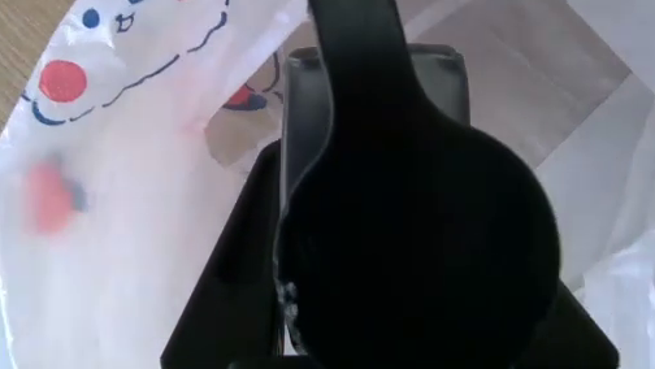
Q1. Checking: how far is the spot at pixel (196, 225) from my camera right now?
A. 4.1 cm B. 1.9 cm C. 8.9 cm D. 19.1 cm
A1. D.

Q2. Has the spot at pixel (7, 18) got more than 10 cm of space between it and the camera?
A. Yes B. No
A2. A.

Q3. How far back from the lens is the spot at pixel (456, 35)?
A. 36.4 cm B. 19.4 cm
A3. B.

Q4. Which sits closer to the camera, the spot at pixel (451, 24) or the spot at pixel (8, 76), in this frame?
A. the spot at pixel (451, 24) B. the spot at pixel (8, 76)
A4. A.

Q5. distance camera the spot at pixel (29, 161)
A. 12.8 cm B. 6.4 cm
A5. A.

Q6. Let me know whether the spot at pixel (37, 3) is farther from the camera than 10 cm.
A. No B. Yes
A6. B.

